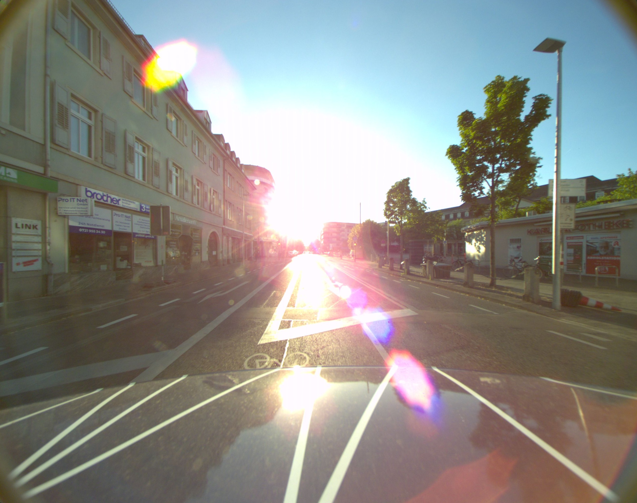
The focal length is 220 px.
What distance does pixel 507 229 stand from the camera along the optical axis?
17993 mm

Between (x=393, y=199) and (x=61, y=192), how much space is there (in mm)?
17597

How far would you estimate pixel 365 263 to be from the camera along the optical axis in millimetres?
28421

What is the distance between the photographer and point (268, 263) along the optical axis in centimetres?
2950

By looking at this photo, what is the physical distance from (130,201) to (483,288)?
16175 mm

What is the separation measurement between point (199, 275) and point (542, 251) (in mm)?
23809

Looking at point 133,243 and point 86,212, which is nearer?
point 86,212

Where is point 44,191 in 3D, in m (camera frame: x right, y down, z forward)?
(-8.27, -1.87, 6.71)

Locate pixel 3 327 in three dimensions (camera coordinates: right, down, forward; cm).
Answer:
(-650, 151, 460)

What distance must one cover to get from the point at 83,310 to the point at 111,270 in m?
4.21

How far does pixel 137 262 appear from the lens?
470 inches

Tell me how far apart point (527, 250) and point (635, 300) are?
11524 mm

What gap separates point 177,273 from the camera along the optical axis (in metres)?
14.3

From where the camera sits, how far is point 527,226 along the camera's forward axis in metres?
16.7

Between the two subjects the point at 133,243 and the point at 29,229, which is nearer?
the point at 29,229

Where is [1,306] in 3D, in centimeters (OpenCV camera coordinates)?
(-644, 105, 453)

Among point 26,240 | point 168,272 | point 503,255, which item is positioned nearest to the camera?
point 26,240

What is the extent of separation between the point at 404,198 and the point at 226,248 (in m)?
17.8

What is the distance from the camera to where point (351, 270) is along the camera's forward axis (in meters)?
18.9

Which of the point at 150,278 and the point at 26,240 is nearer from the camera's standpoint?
the point at 26,240

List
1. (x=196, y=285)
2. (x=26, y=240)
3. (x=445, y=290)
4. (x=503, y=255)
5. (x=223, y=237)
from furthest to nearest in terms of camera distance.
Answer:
(x=223, y=237)
(x=503, y=255)
(x=196, y=285)
(x=445, y=290)
(x=26, y=240)

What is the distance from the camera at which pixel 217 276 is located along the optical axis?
47.2ft

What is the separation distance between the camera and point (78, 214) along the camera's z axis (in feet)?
24.4
